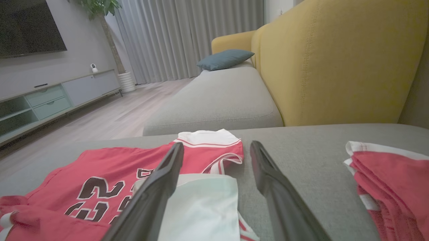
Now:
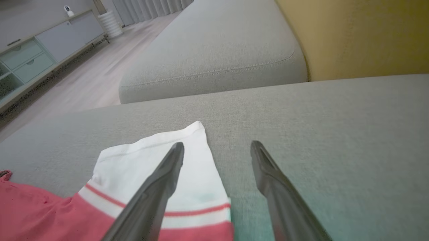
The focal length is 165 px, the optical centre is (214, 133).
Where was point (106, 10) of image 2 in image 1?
[125, 71]
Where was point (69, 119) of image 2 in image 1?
[113, 141]
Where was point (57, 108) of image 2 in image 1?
[65, 145]
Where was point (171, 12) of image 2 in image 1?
[179, 78]
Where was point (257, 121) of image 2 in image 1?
[248, 141]
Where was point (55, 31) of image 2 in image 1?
[79, 81]
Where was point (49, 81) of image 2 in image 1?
[59, 121]
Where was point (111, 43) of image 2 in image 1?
[123, 96]
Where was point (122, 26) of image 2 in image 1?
[135, 84]
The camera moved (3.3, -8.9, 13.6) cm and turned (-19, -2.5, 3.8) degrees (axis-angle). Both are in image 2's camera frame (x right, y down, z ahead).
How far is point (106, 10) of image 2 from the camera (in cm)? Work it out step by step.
Match in image 1: (125, 71)
Lens distortion: too large to triangulate
Depth ≈ 267.5 cm
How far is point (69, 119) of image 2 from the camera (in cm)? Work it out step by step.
Match in image 1: (113, 141)
Lens distortion: too large to triangulate
Depth ≈ 35.0 cm
